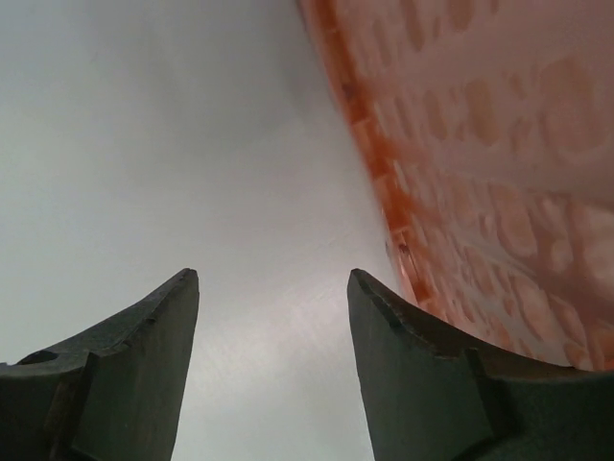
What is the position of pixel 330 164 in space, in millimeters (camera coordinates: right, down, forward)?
(11, -31, 198)

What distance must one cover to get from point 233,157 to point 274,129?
0.95 inches

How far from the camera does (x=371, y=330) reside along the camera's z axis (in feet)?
0.382

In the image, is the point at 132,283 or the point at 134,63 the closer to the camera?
the point at 134,63

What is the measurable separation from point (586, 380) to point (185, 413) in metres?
0.242

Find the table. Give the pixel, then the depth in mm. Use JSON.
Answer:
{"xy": [272, 274], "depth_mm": 215}

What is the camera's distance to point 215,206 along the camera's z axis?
20.5 centimetres

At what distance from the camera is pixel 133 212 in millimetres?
207

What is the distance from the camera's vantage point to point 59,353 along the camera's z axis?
0.239 feet

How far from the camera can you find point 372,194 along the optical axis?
201 mm

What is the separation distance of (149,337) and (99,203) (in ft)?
0.475

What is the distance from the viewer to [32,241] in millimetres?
213

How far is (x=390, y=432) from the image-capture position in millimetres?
100

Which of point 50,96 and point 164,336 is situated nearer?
point 164,336

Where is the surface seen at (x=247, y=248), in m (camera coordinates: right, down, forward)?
(-0.031, 0.009, 0.211)

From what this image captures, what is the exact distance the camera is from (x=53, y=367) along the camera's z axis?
0.062m

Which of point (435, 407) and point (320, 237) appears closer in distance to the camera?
point (435, 407)

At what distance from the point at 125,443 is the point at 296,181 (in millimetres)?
144
